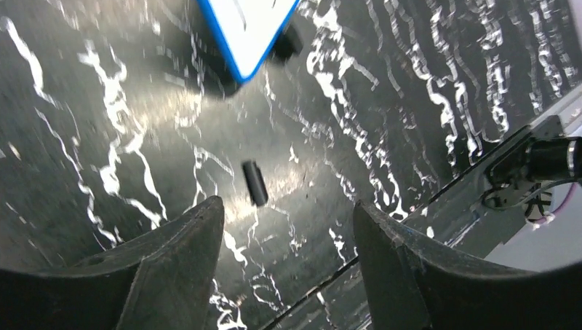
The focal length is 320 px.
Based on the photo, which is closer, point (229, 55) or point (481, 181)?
point (229, 55)

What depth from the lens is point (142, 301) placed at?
6.8 cm

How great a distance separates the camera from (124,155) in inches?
9.84

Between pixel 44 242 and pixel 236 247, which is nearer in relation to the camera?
pixel 44 242

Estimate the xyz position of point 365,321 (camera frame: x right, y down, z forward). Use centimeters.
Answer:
(8.3, 17.4, 34.6)

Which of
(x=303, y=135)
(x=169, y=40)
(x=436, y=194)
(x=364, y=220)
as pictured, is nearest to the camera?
(x=364, y=220)

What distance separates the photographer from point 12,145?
22.0cm

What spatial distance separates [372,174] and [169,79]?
0.749 feet

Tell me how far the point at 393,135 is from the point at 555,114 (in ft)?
1.166

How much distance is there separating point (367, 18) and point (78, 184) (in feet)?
1.074

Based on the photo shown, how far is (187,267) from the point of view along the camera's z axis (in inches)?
3.80

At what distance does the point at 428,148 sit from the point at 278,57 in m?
0.219

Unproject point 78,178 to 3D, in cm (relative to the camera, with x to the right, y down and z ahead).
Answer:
(-16.1, 1.1, 23.7)

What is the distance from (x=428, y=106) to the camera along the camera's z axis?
39.1 centimetres

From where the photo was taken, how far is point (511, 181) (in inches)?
17.29

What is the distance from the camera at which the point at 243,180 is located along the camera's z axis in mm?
291

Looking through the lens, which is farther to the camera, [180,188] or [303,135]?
[303,135]

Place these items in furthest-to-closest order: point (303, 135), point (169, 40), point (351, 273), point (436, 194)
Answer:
point (436, 194) > point (351, 273) > point (303, 135) > point (169, 40)

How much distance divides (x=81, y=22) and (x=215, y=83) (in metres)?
0.108

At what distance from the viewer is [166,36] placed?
26.4 centimetres

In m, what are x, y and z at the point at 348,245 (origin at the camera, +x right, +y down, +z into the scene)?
(0.062, 0.086, 0.338)

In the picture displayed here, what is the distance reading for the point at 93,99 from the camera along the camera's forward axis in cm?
24.1

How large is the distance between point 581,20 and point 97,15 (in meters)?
0.743
